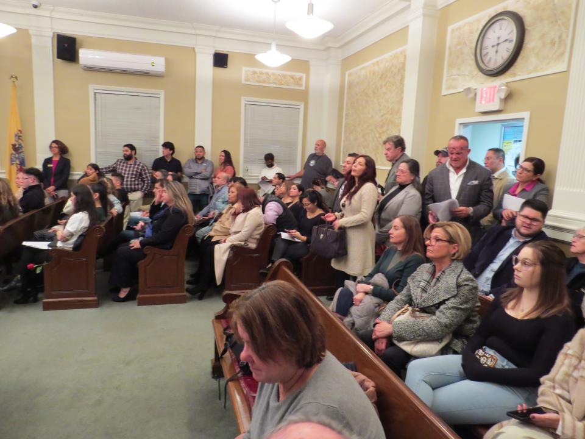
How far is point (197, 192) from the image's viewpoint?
729cm

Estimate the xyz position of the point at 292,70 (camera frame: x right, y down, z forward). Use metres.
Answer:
(-0.01, -2.83, 7.79)

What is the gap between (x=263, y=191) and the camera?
7.59m

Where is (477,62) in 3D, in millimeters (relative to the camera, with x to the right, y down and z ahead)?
(1972, -1673, 4367)

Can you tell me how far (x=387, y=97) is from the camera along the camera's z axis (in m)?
6.05

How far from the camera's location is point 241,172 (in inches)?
309

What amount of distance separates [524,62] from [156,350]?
4.07 metres

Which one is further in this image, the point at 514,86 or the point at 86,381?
the point at 514,86

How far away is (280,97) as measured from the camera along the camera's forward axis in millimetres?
7816

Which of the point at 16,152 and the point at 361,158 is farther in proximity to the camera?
the point at 16,152

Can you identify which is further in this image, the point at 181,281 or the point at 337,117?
the point at 337,117

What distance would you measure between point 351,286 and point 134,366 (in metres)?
1.56

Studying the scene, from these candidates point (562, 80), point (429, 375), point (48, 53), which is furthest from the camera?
point (48, 53)

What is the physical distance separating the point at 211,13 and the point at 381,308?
5826 millimetres

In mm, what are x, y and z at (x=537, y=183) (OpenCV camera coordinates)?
(2078, -303, 3479)

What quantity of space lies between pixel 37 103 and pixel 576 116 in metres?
7.37

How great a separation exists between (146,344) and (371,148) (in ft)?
15.4

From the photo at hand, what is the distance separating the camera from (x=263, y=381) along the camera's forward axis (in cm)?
112

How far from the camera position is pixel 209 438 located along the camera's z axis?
2.10 m

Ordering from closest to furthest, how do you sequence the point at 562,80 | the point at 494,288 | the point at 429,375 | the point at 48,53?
the point at 429,375, the point at 494,288, the point at 562,80, the point at 48,53

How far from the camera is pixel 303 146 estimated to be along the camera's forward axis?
8.13 meters

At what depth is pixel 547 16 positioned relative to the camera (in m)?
3.56

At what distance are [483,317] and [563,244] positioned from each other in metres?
1.73
